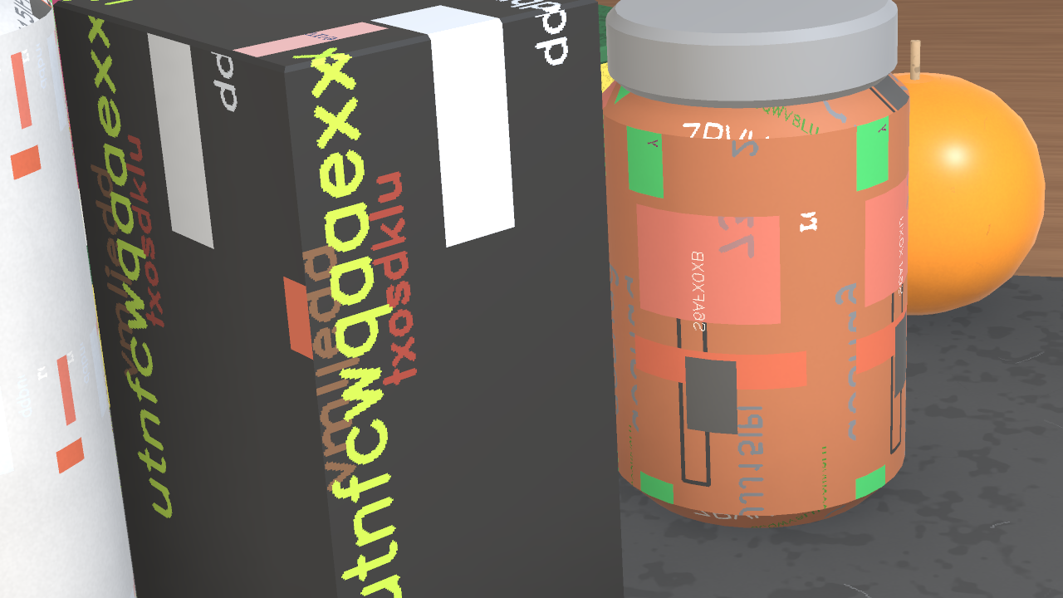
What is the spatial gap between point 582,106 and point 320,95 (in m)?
0.054

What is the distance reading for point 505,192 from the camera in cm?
33.0

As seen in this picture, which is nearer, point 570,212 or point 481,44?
point 481,44

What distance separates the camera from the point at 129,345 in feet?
1.212

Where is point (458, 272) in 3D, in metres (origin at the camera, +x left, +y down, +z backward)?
(0.012, -0.005, -0.328)

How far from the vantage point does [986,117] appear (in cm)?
50.1

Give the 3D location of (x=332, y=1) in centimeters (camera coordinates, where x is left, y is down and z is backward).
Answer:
(3.5, -5.2, -34.2)

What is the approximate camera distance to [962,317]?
525 mm

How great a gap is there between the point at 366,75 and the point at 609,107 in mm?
107

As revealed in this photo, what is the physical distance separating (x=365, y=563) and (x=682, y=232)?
0.339ft

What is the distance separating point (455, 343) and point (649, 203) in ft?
0.261

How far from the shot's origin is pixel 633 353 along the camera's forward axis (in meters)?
0.414

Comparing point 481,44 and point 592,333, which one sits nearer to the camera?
point 481,44

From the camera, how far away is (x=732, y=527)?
41.9cm

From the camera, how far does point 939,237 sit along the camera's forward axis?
0.495 m

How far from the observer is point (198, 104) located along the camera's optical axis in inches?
12.66

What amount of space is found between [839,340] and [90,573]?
0.155 metres

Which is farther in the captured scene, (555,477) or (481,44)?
(555,477)

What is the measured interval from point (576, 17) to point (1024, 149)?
0.211m

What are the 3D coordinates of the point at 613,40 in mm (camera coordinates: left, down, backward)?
(-17, -53, -400)

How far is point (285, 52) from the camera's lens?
1.005 feet
